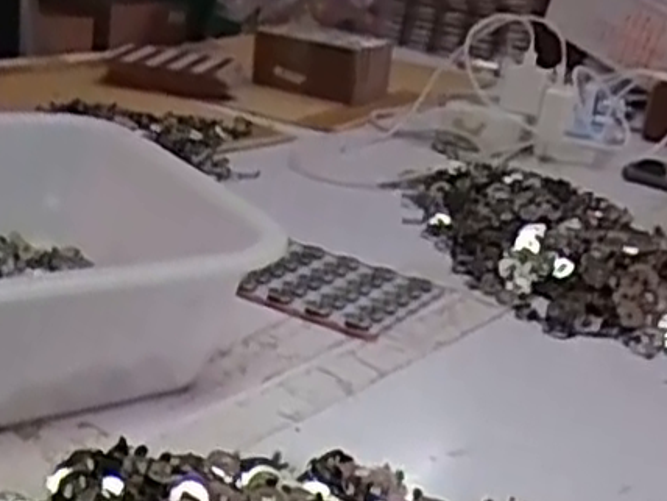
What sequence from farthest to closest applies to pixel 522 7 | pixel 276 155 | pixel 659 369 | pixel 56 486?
pixel 522 7, pixel 276 155, pixel 659 369, pixel 56 486

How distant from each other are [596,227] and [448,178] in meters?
0.20

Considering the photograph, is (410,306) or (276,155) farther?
(276,155)

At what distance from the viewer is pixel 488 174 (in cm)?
96.6

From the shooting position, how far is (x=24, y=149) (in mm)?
735

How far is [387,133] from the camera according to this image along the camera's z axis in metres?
1.25

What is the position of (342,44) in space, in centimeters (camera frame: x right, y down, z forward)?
(1.1, -26.9, 135.4)

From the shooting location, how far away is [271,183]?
3.371 ft

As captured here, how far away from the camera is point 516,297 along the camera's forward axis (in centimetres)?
76.1

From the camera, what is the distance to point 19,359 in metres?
0.48

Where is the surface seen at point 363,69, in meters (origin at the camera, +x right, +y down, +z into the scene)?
(0.040, -0.239, 1.371)

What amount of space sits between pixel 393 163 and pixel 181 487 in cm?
76.8

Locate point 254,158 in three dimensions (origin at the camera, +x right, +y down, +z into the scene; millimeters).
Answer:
(-78, -91, 1026)

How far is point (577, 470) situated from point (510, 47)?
1.30 m

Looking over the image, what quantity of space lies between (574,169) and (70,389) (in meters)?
0.79

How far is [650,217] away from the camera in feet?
3.32

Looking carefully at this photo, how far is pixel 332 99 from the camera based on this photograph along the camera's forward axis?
1.40 meters

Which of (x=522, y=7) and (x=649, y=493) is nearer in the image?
(x=649, y=493)

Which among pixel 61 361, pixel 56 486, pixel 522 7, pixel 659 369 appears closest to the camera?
pixel 56 486

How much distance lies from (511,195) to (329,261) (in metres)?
0.22

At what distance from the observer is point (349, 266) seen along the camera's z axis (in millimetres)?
766

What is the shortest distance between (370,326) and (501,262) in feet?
0.54
